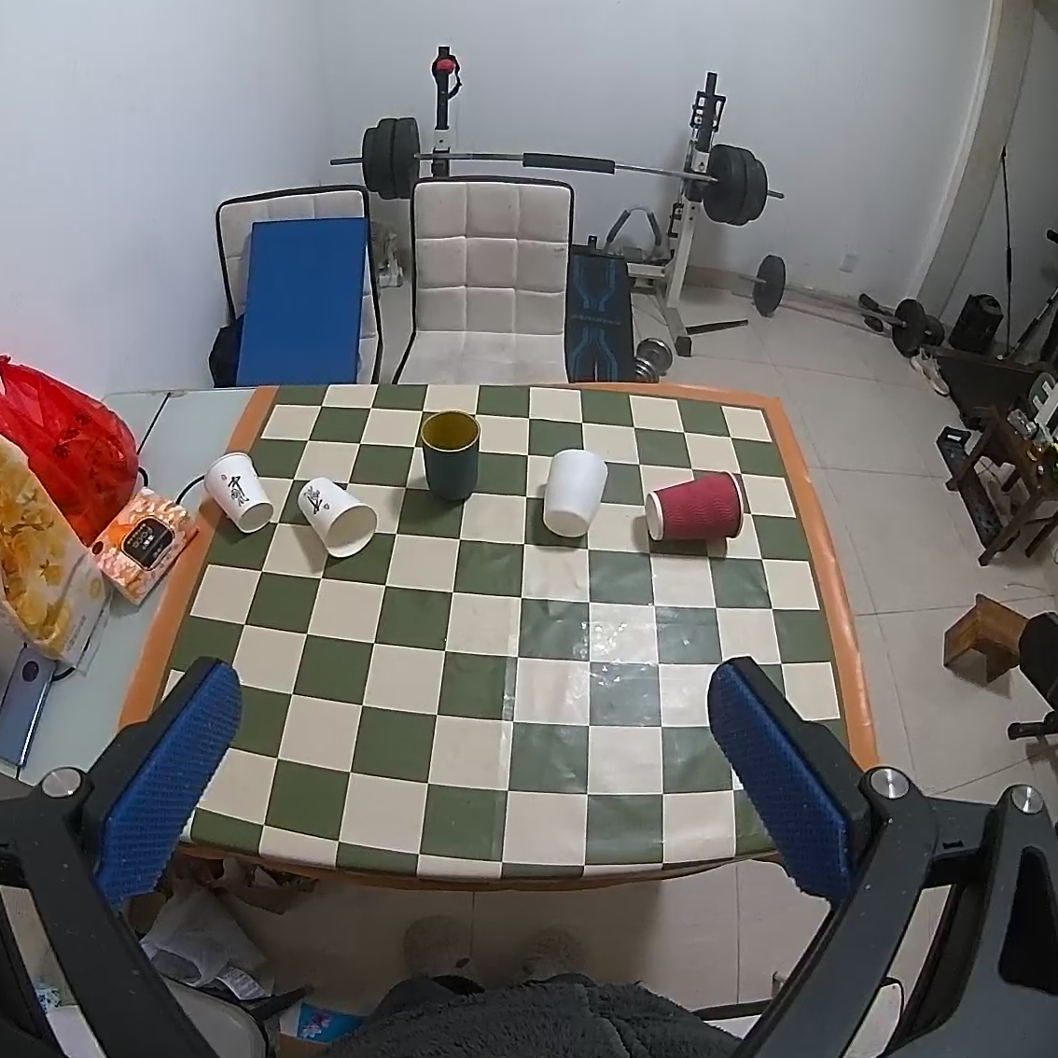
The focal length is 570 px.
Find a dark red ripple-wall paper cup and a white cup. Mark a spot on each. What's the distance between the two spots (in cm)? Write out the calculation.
Dark red ripple-wall paper cup: at (698, 510), depth ~ 66.2 cm
White cup: at (578, 477), depth ~ 69.2 cm
Offset across the image ~ 15.2 cm
Depth offset = 69.2 - 66.2 = 3.0 cm
Total distance = sqrt(offset across the image**2 + depth offset**2) = sqrt(15.2**2 + 3.0**2) = 15.5 cm
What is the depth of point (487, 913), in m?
0.957
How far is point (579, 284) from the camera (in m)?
2.119
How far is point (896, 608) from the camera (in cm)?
141.4
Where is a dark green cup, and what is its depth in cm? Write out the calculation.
Position in the image: (449, 435)
Edge pixels: (450, 411), (450, 500)
Apparent span = 500 - 411 = 89 px
True span ~ 11.3 cm
Distance from the camera = focal length * true span / apparent span = 570 * 11.3 / 89 = 72.4 cm
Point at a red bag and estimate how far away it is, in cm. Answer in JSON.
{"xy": [76, 443], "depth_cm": 64.9}
